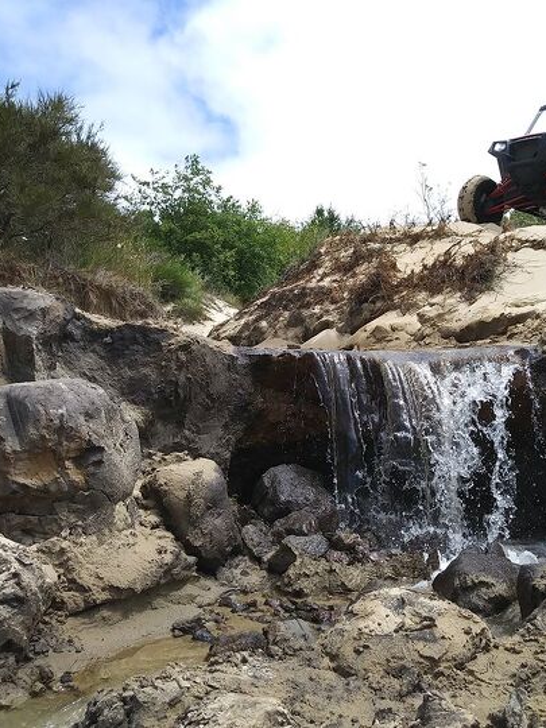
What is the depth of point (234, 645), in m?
3.729
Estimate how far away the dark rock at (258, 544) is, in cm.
546.5
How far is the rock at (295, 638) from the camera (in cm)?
376.2
